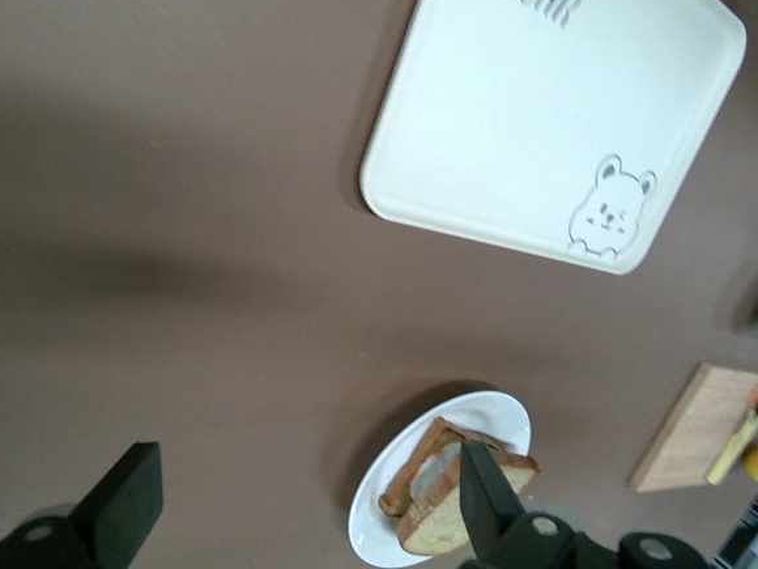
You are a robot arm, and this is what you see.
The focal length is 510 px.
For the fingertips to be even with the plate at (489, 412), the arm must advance 14 in.
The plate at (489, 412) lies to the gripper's right.
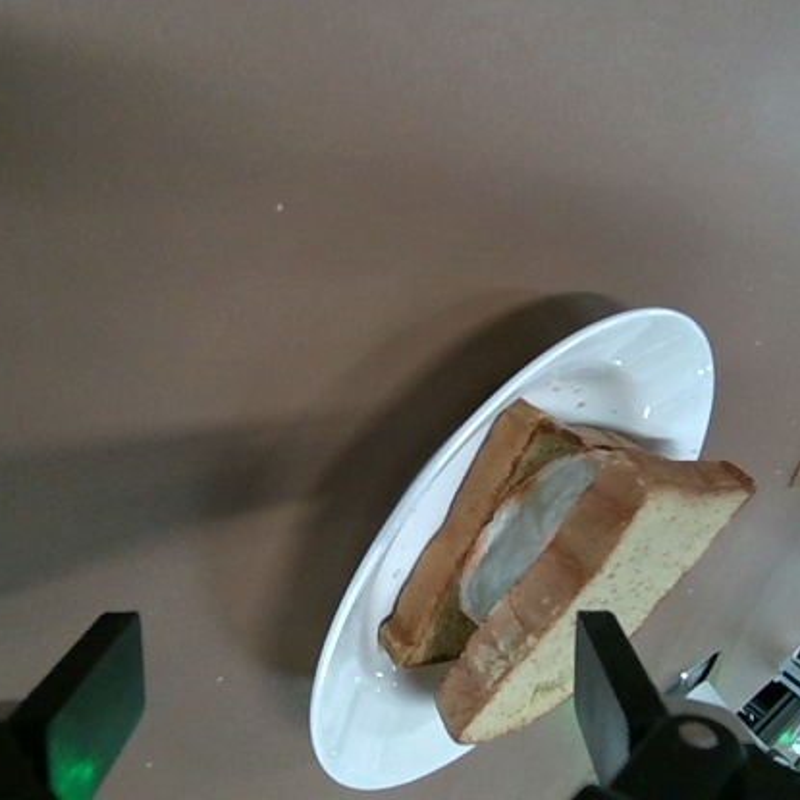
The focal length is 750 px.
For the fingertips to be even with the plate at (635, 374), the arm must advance 6 in.
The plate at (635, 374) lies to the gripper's right.
